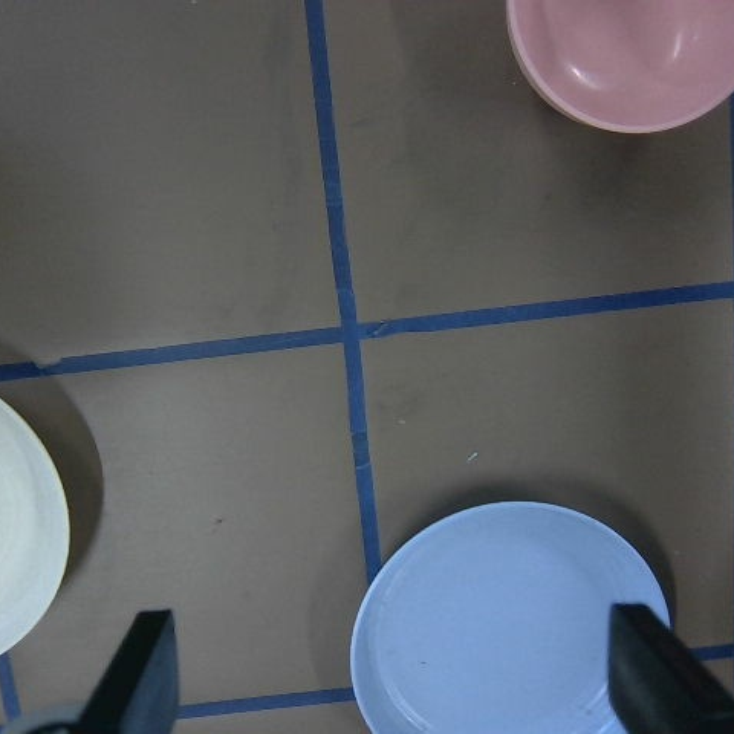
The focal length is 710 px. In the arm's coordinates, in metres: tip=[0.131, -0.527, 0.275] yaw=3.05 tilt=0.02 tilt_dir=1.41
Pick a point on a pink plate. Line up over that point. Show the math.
Pink plate: at (623, 64)
Going straight down, the gripper lands at: (356, 411)
Gap right in the picture ≈ 0.153 m
Gap up in the picture ≈ 0.199 m
Picture right, in the arm's axes = (cos(yaw), sin(yaw)) = (cos(3.05), sin(3.05)) = (-0.996, 0.091)
Picture up, in the arm's axes = (-sin(yaw), cos(yaw)) = (-0.091, -0.996)
Move = gap right × picture right + gap up × picture up = 0.153 × (-0.996, 0.091) + 0.199 × (-0.091, -0.996) = (-0.170, -0.184) m
Target = tip + move = (0.131, -0.527) + (-0.170, -0.184) = (-0.039, -0.711) m
Length of the move = √((-0.170)² + (-0.184)²) = 0.251 m
Lined up before the move (within 0.02 m)? 0.251 ≥ 0.02, so no
